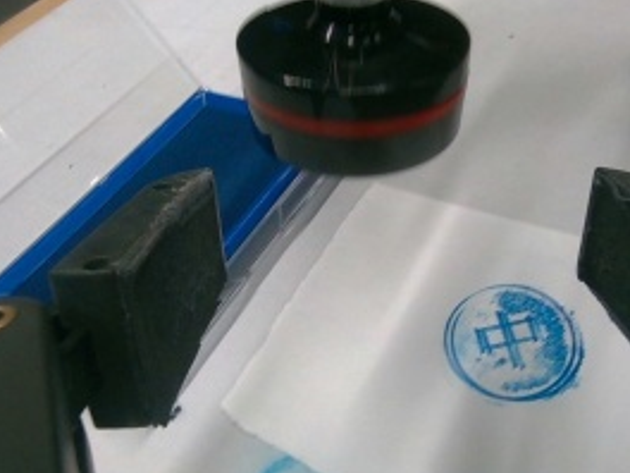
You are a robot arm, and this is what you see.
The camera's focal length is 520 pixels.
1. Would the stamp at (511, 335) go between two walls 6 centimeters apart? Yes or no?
Yes.
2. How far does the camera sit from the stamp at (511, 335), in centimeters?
16.1 centimeters.
